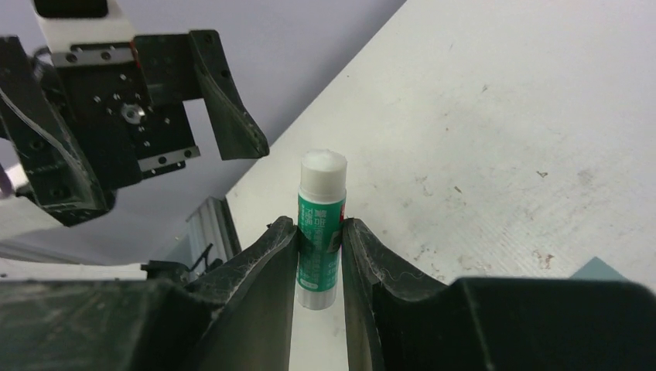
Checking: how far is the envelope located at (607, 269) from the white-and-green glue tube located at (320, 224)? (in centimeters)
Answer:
approx. 31 centimeters
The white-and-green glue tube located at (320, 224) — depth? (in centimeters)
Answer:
approx. 13 centimeters
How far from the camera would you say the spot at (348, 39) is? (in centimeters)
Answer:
approx. 71 centimeters
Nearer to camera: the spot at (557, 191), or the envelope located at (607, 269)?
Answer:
the envelope located at (607, 269)
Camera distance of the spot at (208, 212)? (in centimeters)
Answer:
approx. 77 centimeters
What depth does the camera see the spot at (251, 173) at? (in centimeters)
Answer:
approx. 74 centimeters
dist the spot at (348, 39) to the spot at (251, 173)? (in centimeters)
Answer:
approx. 36 centimeters
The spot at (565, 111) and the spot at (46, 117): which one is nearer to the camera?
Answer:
the spot at (46, 117)
